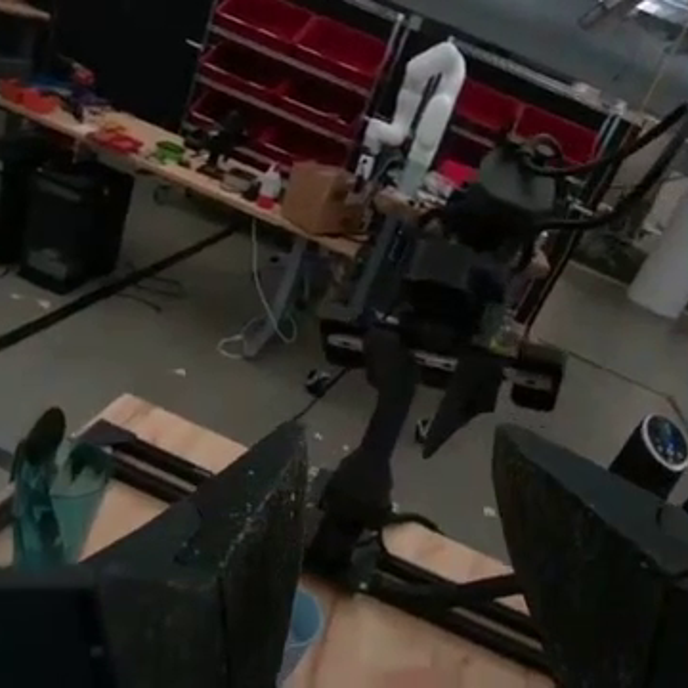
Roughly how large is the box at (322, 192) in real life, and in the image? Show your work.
Physical span ≈ 28.6 cm
Edges: (322, 165), (322, 234)
Apparent span = 234 - 165 = 69 px
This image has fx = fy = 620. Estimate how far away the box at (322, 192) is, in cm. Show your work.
Depth = focal length * physical span / apparent span = 620 * 28.6 / 69 = 257.0 cm
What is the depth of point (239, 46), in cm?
392.8
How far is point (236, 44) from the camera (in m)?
3.92
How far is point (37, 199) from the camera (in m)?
2.70
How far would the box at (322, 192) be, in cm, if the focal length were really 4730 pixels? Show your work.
Depth = focal length * physical span / apparent span = 4730 * 28.6 / 69 = 1960.6 cm
